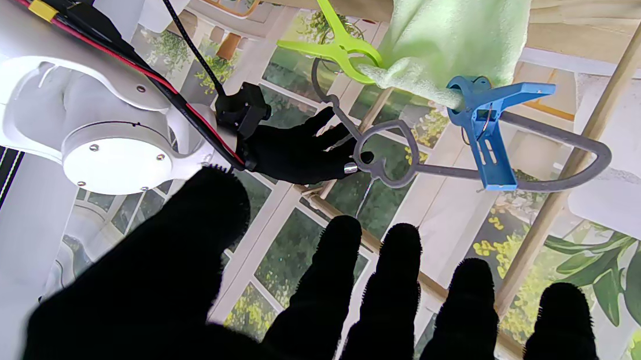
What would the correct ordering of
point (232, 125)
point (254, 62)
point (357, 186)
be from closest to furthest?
point (232, 125), point (357, 186), point (254, 62)

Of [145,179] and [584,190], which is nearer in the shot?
[145,179]

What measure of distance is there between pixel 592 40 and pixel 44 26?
544 millimetres

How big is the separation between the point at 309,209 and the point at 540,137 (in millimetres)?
426

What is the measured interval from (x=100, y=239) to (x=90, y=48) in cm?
95.7

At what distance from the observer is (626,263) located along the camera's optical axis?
15.21 inches

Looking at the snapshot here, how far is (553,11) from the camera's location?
0.35 meters

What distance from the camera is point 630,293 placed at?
0.38 meters

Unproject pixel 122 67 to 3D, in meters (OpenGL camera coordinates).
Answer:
(-0.164, 0.094, -0.274)

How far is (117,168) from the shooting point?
28.6 centimetres

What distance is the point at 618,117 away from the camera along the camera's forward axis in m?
0.43

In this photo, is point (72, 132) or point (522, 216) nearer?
point (72, 132)

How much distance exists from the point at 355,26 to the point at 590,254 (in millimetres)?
602

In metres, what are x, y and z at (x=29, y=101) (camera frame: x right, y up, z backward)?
(-0.235, 0.063, -0.271)

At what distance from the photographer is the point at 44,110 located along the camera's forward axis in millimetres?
281

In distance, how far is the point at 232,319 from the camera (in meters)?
0.67

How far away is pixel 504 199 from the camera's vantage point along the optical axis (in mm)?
473
